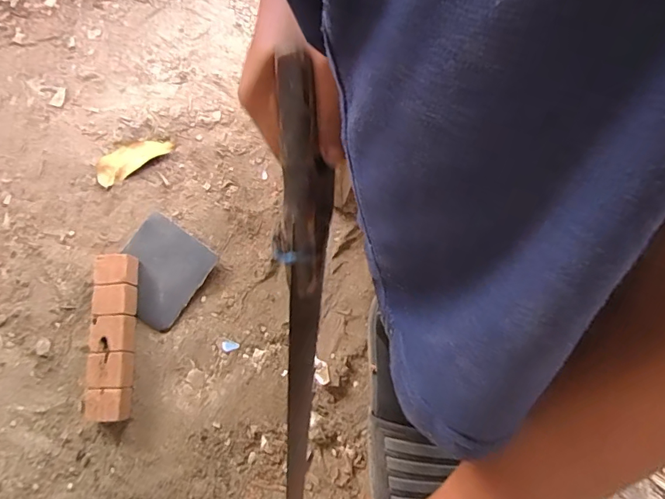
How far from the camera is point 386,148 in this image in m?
0.149

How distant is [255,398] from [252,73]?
0.375 metres

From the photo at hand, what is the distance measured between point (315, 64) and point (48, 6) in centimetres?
71.8

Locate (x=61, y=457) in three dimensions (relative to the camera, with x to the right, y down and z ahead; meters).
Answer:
(-0.300, 0.230, 0.505)

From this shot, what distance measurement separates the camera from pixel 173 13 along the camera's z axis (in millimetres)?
697

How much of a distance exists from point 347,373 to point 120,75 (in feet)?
1.749

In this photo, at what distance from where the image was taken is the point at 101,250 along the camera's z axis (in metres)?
0.579

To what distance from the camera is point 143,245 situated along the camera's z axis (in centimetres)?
56.7

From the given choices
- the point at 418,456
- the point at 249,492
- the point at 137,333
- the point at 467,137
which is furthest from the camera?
the point at 137,333

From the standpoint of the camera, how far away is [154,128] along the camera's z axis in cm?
62.2

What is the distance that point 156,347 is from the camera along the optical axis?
53.9 cm

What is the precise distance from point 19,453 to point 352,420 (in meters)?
0.371

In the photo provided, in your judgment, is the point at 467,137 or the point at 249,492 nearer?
the point at 467,137

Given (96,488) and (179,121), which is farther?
(179,121)

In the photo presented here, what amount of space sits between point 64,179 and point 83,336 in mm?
215

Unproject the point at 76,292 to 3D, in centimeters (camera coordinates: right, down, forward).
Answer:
(-31.5, 5.3, 56.3)

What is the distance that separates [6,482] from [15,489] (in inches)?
0.52

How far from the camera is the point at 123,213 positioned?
59.1 cm

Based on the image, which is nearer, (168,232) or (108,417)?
(108,417)

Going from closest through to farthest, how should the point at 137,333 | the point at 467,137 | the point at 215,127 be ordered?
the point at 467,137 → the point at 137,333 → the point at 215,127

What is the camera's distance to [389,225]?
0.187m

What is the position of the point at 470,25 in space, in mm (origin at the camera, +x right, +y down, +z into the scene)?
(30, -49, 100)

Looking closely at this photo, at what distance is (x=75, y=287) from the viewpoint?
565mm
